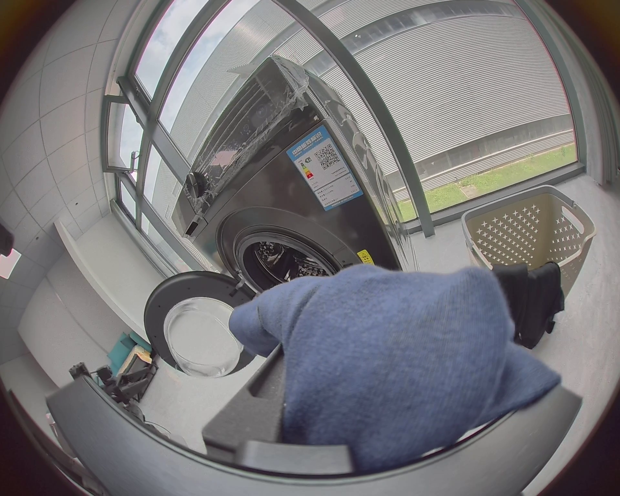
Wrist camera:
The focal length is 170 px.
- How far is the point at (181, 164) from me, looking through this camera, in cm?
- That's 120 cm.
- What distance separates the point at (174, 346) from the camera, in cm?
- 43 cm from the camera.
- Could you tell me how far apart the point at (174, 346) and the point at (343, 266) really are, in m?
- Roughly 0.63 m in a straight line.
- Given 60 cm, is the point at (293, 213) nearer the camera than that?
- yes
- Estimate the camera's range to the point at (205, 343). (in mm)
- 478 mm.
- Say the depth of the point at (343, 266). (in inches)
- It's roughly 14 in from the lens.
